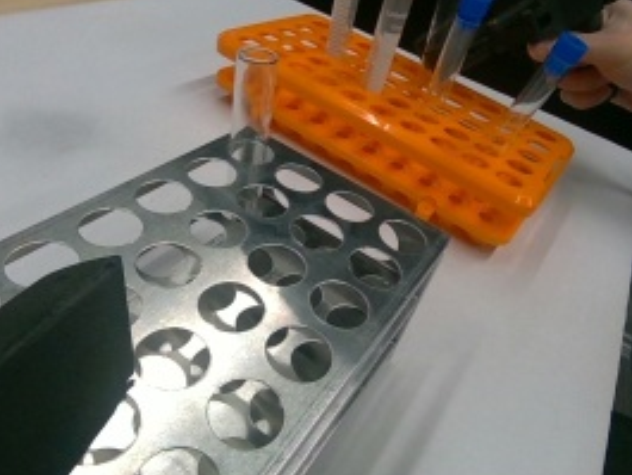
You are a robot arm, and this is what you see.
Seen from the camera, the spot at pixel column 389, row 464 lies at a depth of 8 inches.
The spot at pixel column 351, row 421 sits 8 inches from the camera.
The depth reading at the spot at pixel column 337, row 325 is 6 inches.
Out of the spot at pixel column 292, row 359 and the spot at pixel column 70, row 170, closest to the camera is the spot at pixel column 292, row 359.
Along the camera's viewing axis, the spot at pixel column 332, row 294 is 6 inches out.
